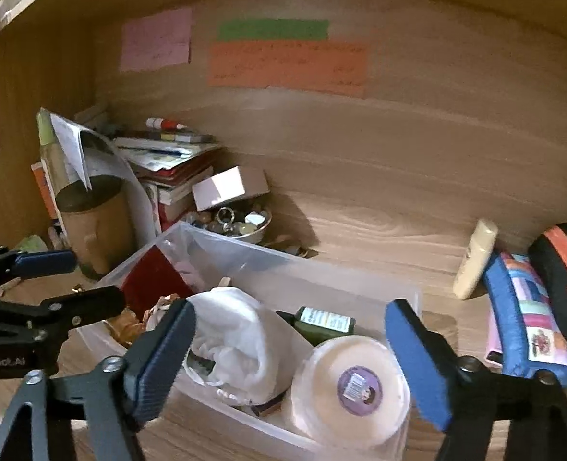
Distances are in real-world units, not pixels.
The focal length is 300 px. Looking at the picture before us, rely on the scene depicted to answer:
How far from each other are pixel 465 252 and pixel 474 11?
30.4 cm

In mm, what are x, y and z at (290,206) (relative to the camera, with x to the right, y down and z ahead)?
(10, -32, 405)

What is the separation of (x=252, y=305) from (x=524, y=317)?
255 mm

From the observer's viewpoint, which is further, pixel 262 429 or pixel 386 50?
pixel 386 50

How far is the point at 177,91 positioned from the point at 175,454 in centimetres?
43.2

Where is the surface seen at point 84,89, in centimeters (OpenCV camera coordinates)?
(-35.7, -25.1, 39.8)

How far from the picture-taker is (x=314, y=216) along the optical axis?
39.9cm

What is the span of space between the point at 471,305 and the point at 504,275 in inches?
2.63

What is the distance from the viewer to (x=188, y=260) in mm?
300

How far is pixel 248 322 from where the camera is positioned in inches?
6.83

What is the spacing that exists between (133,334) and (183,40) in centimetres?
37.1

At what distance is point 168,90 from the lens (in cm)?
38.0

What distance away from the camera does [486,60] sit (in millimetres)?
229

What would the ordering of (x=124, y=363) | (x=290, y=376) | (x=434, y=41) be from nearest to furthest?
1. (x=124, y=363)
2. (x=290, y=376)
3. (x=434, y=41)

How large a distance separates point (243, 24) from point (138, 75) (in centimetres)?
19.7

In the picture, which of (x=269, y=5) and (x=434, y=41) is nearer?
(x=434, y=41)

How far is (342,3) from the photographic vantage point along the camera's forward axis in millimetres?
256

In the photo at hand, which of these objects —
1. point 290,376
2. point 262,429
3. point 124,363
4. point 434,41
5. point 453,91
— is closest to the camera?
point 124,363

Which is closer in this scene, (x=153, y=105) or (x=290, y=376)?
(x=290, y=376)

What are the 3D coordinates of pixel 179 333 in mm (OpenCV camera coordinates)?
(-36, 35, 93)

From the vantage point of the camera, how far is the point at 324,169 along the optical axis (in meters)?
0.365

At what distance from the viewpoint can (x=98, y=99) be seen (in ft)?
1.399

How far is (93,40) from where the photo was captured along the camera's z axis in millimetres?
368
